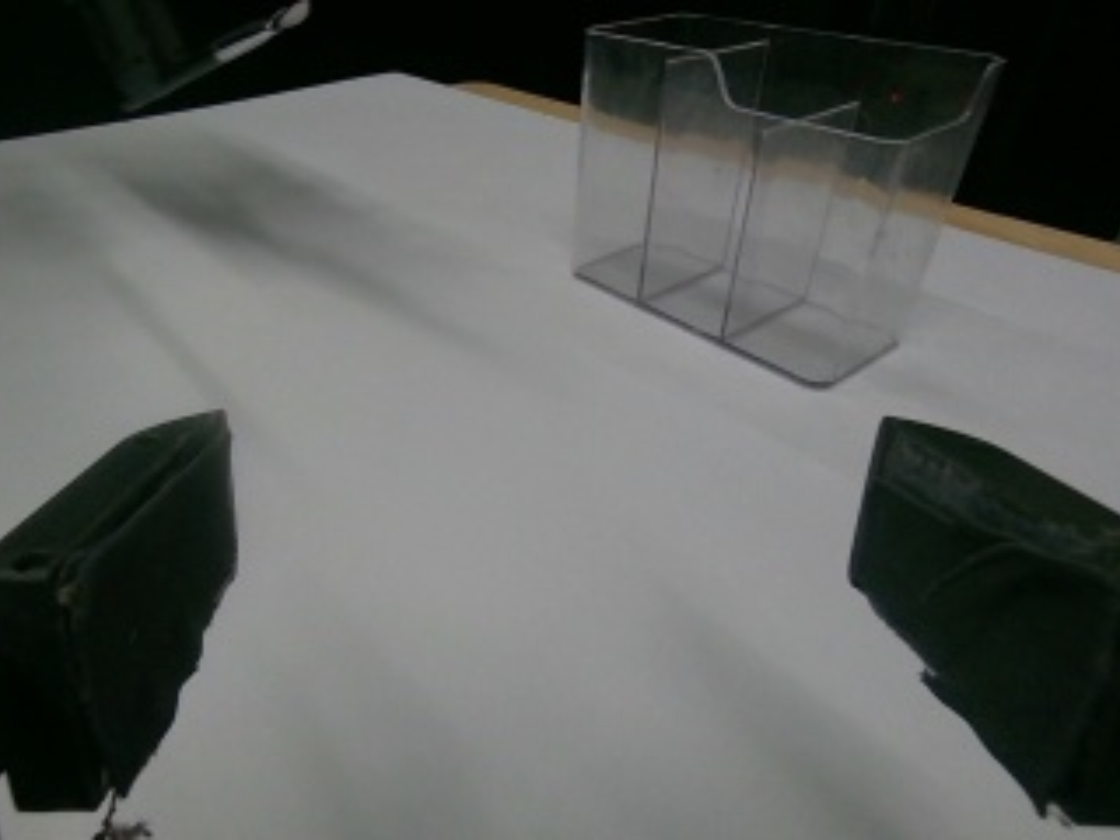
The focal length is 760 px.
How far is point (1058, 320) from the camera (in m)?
0.303
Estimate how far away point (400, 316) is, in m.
0.315
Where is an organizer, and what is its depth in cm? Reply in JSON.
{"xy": [782, 138], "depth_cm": 23.9}
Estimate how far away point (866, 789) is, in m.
0.150
